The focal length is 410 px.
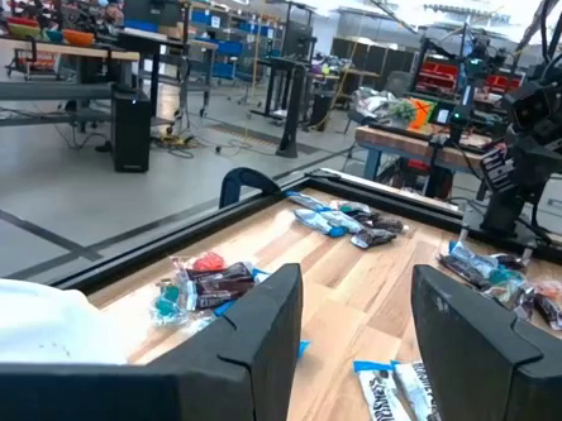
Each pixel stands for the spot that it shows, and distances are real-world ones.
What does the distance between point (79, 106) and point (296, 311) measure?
4251 millimetres

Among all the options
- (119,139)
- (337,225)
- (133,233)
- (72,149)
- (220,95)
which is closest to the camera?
(337,225)

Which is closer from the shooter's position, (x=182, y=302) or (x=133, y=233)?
(x=182, y=302)

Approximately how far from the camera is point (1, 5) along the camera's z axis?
3582 millimetres

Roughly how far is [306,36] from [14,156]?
3272 mm

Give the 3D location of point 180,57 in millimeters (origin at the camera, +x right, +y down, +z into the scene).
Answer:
(-1051, -1620, 4473)

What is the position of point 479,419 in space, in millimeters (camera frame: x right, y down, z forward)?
(34, 36, 67)

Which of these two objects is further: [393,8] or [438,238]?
[393,8]

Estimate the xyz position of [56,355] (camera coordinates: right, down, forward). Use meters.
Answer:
(-0.100, 0.065, 0.192)

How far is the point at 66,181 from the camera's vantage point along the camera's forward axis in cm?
316.1

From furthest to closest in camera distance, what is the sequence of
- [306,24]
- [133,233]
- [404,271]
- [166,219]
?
[306,24], [166,219], [133,233], [404,271]

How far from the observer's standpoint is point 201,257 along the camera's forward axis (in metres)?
0.499

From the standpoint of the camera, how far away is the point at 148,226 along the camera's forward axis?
8.727ft

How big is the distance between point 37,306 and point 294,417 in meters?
0.191

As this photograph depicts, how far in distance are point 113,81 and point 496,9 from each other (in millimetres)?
4018

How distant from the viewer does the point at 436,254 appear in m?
0.609

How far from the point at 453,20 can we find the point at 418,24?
1.287ft

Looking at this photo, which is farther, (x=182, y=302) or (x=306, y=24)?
(x=306, y=24)

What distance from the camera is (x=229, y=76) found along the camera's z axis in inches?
220.28

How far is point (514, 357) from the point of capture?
5.8cm

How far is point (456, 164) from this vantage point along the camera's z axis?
163.4cm

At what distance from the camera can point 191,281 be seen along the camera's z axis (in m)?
0.419

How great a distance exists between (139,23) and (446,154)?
3.510 m
